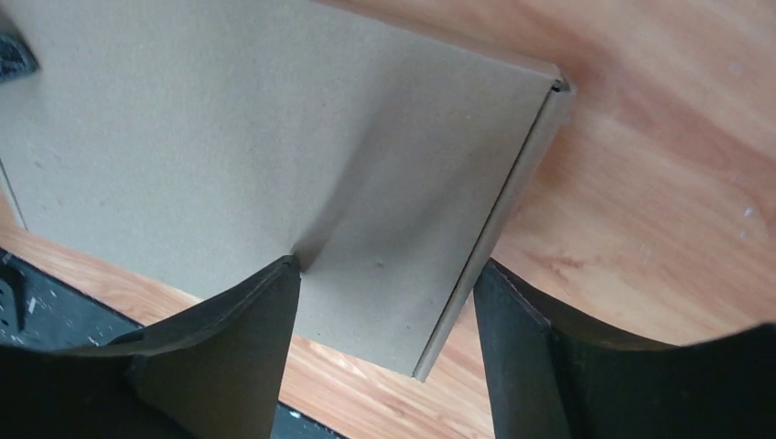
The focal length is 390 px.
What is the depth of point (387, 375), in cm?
22.5
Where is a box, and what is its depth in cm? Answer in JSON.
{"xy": [235, 132], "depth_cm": 12.8}
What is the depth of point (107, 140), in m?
0.142
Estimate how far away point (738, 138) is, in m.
0.119
